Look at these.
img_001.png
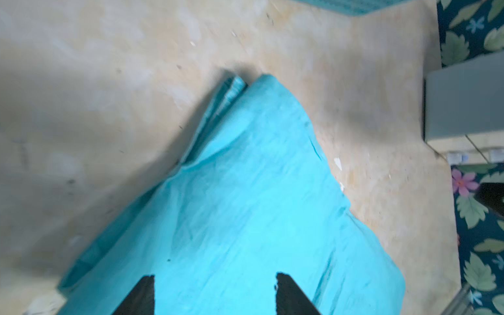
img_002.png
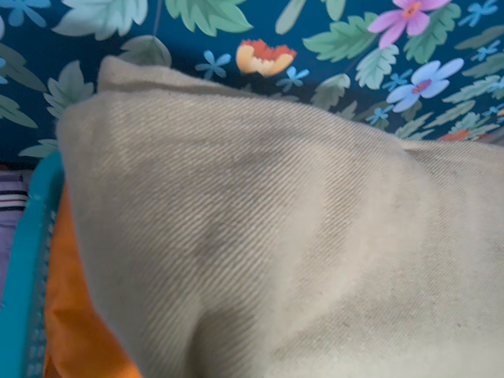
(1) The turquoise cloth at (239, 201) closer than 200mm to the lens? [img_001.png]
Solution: Yes
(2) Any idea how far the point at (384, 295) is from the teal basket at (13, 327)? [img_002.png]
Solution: The estimated distance from the teal basket at (13, 327) to the point at (384, 295) is 224mm.
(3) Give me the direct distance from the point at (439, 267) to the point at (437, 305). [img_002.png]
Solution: A string stretched from the point at (439, 267) to the point at (437, 305) would measure 19mm.
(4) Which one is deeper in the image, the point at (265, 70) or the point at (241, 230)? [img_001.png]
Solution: Between the point at (241, 230) and the point at (265, 70), the object deeper in the scene is the point at (265, 70).
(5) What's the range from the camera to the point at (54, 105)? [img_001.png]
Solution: The point at (54, 105) is at a depth of 112mm.
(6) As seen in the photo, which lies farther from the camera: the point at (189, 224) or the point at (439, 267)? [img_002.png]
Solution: Of the two, the point at (189, 224) and the point at (439, 267), the farther is the point at (439, 267).
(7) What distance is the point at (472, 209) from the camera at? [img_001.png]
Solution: From where the picture was taken, the point at (472, 209) is about 614mm away.
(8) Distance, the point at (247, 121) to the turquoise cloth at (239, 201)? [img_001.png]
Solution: Straight-line distance, the point at (247, 121) to the turquoise cloth at (239, 201): 54mm.
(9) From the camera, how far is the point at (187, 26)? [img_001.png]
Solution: The estimated depth of the point at (187, 26) from the camera is 168mm.
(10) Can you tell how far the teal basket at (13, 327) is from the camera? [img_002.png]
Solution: Along the camera's viewing axis, the teal basket at (13, 327) is 173mm out.
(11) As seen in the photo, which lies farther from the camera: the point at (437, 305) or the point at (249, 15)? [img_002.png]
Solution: Between the point at (249, 15) and the point at (437, 305), the one that lies farther from the camera is the point at (249, 15).
